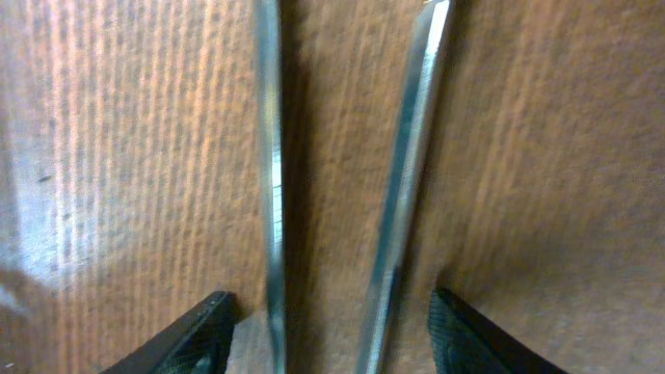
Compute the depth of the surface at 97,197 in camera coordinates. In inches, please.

Roughly 3.4 inches from the viewpoint.

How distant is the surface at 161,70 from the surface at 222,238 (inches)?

Around 1.7 inches, point to point.

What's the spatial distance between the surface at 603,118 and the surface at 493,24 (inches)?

1.5 inches or so.

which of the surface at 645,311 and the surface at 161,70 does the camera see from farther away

The surface at 645,311 is deeper.

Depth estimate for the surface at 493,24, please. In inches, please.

That's 3.0 inches.

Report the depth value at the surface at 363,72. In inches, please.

Maybe 3.1 inches.

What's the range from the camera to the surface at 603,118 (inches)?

Depth: 3.3 inches.

